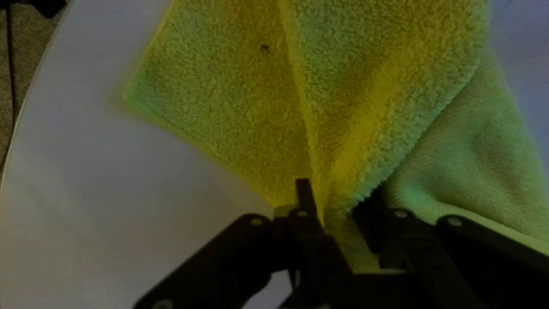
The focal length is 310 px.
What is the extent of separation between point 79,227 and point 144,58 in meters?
0.167

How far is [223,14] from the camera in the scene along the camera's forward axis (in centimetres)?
16.9

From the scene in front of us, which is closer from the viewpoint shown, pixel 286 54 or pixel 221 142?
pixel 286 54

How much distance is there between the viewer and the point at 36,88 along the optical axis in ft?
0.701

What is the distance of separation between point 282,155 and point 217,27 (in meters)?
0.083

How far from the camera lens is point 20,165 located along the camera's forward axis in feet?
0.813

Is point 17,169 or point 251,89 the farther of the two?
point 17,169

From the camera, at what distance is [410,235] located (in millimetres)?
105

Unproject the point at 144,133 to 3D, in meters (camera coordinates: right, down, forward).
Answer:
(-0.089, -0.016, 0.214)

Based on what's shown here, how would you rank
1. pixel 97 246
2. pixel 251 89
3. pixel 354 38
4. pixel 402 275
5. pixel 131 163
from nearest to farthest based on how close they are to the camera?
1. pixel 402 275
2. pixel 354 38
3. pixel 251 89
4. pixel 131 163
5. pixel 97 246

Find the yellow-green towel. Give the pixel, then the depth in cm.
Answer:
(386, 86), 14.4 cm

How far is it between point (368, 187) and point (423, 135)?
4.2cm

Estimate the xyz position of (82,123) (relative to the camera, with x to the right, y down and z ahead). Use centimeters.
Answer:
(-13.4, -2.3, 21.9)

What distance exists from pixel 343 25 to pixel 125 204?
0.203 meters

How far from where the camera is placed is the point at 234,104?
0.191 metres

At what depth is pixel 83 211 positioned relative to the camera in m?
0.258

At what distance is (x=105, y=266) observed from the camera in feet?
0.927

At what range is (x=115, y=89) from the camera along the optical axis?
0.665ft
